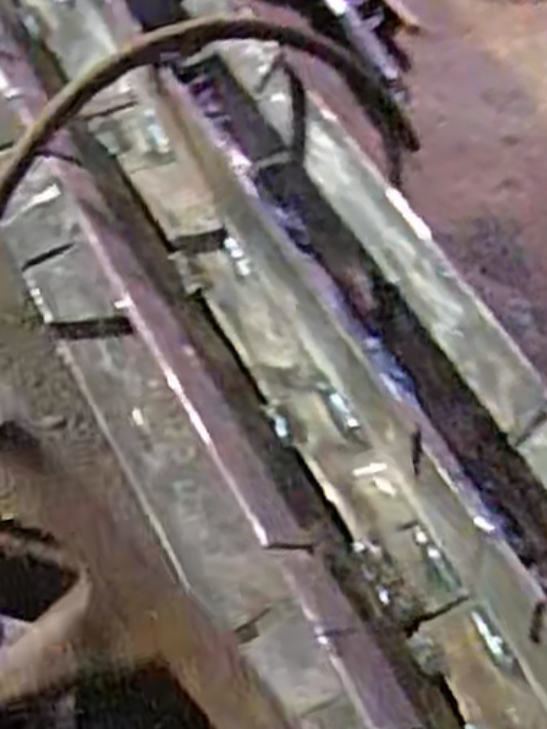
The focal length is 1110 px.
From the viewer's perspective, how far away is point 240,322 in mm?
617

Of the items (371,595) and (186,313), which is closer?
(371,595)

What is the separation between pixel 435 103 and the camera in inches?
44.41

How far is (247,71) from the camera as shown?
707mm

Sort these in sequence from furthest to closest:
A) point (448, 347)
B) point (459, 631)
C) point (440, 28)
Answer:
point (440, 28) → point (448, 347) → point (459, 631)

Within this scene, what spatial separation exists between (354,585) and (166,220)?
10.32 inches

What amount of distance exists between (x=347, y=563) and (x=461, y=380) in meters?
0.111

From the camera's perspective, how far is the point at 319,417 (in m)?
0.583

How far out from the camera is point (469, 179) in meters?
1.088

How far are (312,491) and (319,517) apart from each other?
0.052 ft

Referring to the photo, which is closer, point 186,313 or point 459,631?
point 459,631

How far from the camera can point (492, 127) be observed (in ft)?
3.686

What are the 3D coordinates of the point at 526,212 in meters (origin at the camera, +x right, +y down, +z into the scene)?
(0.242, -0.144, 1.079)

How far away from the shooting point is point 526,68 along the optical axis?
3.833ft

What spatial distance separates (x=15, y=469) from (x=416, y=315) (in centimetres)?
42.5

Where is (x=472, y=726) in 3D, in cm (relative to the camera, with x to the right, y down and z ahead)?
(8.9, 16.1, 47.8)

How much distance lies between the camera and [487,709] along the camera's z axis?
0.482m

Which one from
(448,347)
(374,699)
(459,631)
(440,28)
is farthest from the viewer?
(440,28)

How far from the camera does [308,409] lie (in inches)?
23.14

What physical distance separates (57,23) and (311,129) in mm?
217

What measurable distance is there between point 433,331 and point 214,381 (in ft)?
0.384

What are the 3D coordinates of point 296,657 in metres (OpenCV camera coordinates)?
(0.011, 0.144, 0.535)

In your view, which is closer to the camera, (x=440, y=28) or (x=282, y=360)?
(x=282, y=360)
